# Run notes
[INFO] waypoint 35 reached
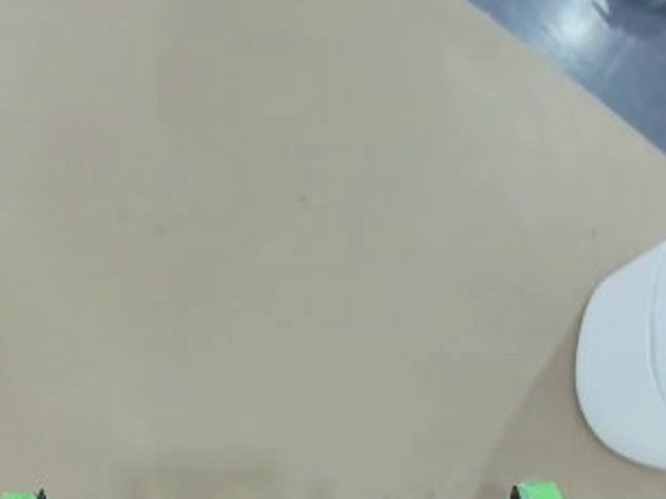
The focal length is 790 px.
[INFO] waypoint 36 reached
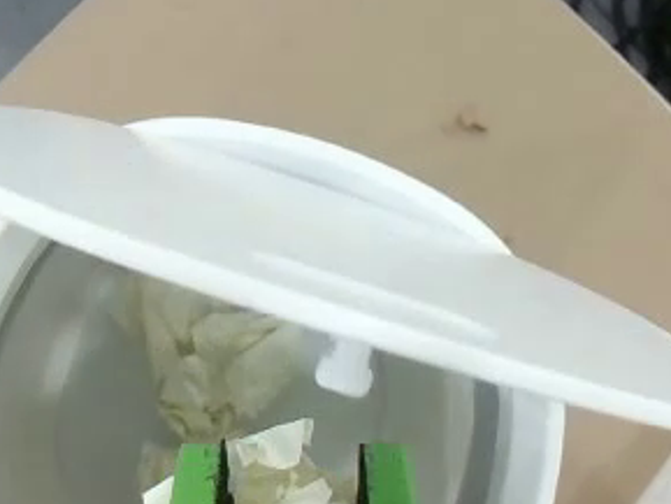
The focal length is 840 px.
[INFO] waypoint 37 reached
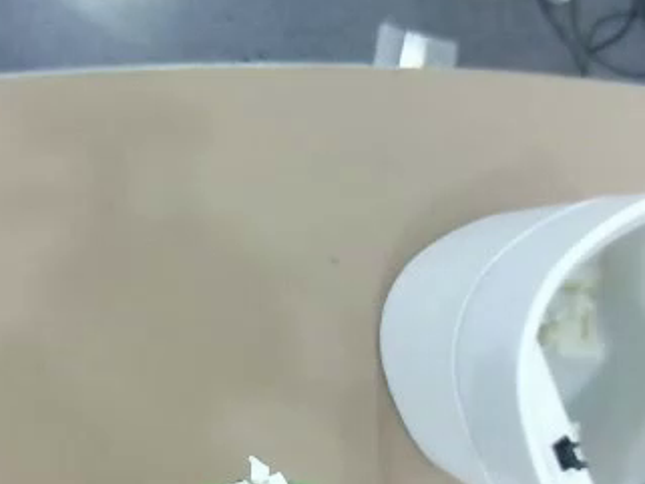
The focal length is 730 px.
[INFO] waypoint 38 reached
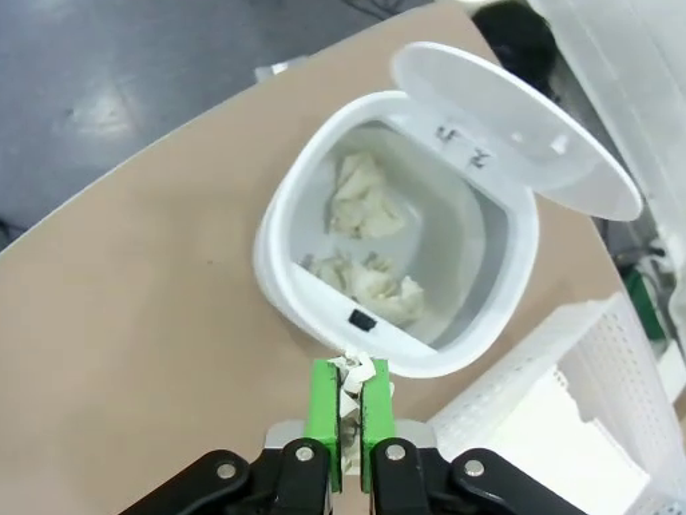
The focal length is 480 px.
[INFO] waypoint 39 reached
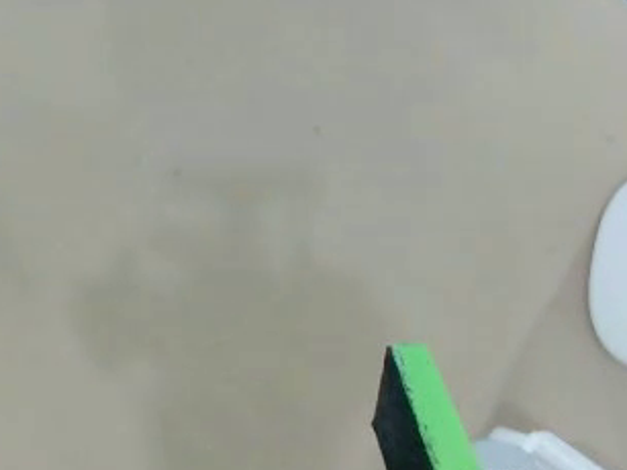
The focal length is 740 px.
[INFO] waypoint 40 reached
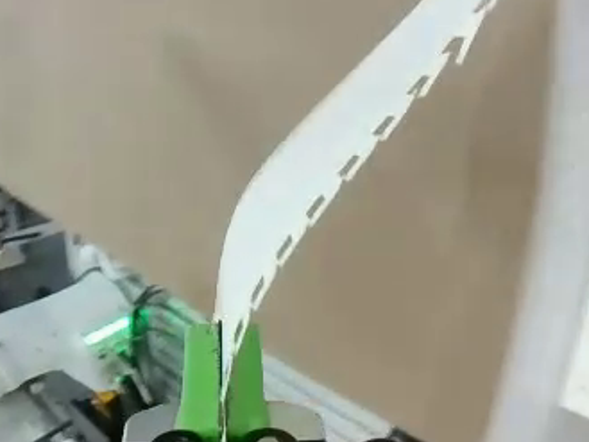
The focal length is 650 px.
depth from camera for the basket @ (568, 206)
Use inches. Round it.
Approximately 11 inches
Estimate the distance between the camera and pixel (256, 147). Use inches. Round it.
Approximately 19 inches
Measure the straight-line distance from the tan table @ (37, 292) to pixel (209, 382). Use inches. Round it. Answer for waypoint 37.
Approximately 4 inches
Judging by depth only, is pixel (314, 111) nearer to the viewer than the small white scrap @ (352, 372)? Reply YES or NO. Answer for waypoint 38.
NO
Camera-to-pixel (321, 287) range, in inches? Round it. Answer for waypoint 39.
Approximately 18 inches
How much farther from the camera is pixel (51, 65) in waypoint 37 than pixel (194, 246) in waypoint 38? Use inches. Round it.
33 inches
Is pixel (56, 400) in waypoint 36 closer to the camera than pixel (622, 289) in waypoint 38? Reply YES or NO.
YES
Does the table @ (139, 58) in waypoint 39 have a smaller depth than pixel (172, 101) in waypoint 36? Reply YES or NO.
NO
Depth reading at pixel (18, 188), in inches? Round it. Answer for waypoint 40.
Approximately 34 inches
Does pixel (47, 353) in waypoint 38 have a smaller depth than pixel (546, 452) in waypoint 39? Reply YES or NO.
YES
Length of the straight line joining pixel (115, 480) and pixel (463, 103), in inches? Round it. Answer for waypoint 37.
Approximately 10 inches
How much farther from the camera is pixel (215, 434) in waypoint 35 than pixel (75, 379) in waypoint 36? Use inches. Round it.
6 inches
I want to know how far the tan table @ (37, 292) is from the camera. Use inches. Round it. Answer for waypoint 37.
Approximately 12 inches
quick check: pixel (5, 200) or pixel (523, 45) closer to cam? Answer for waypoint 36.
Pixel (5, 200)
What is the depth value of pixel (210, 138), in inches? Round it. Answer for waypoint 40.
Approximately 21 inches
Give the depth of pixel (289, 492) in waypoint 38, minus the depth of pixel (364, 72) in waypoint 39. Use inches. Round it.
-14 inches
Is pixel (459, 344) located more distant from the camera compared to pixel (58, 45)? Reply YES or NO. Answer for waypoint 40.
NO
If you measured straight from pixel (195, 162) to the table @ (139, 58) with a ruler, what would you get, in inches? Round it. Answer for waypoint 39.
Approximately 3 inches
